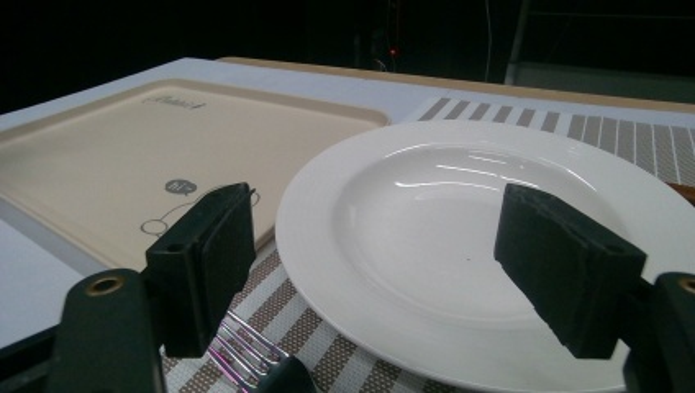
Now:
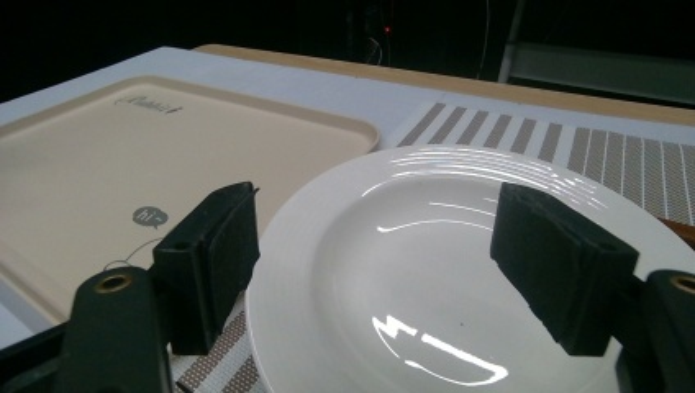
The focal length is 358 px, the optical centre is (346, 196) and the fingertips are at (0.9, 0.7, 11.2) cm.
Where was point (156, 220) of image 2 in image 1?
[186, 189]
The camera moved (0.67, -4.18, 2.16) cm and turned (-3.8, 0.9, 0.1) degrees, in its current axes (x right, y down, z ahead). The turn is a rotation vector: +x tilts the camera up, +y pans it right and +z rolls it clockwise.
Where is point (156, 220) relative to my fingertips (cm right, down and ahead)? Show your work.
Same point in image 1: (186, 189)
Lens distortion: small
Without the rotation = (186, 189) rotated by (3.8, -0.9, -0.1) degrees = (179, 165)
Disparity in y = 165 - 220 = -55 px
Pixels from centre = 165 - 196 = -31 px
Depth = (focal length * move down - pixels from centre * move ahead) / disparity = (358 * (-4.18) - (-31) * 2.16) / (-55) = (-1496.44 - (-66.96)) / (-55) = -1429.48 / (-55) = 26.0 cm
Right of the camera = (x - centre x) * depth / focal length = (156 - 346) * 26.0 / 358 = -13.8 cm
Down from the camera = (y - centre y) * depth / focal length = (220 - 196) * 26.0 / 358 = 1.7 cm
From the fingertips = (right, down, depth) - fingertips = (-13.8, 1.7, 26.0) - (0.9, 0.7, 11.2) = (-14.7, 1.0, 14.8) cm
Is that point where the fingertips would close? no
